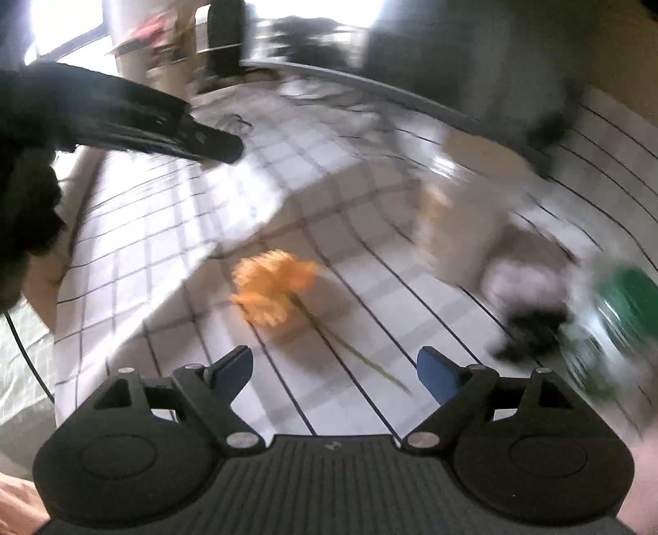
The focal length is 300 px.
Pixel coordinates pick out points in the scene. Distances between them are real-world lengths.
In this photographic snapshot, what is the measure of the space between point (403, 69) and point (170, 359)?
35.7 centimetres

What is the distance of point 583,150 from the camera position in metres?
0.223

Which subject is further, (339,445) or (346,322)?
(346,322)

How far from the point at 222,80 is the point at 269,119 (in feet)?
1.617

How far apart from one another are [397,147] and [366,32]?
0.167 meters

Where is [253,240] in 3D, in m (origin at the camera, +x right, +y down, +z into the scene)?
(-0.071, -0.030, 0.253)

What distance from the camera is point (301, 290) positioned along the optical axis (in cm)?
23.0

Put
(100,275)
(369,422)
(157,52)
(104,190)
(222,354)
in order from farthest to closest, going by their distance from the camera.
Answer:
1. (157,52)
2. (104,190)
3. (100,275)
4. (222,354)
5. (369,422)

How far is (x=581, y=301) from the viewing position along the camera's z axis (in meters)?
0.152

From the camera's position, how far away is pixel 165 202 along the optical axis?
31.6cm

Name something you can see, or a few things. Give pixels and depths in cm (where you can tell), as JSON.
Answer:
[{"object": "green-lidded jar", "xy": [617, 312]}, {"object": "orange fabric flower", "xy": [273, 285], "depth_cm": 20.7}, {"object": "clear jar", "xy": [464, 214]}]

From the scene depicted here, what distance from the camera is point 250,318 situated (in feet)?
0.679

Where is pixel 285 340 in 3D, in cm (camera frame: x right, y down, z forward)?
(-3.5, 4.4, 20.2)

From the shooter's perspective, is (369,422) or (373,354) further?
(373,354)

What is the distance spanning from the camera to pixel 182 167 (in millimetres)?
370

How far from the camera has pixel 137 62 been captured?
376 millimetres

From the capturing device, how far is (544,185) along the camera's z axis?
10.35 inches

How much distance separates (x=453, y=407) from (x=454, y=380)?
0.028m
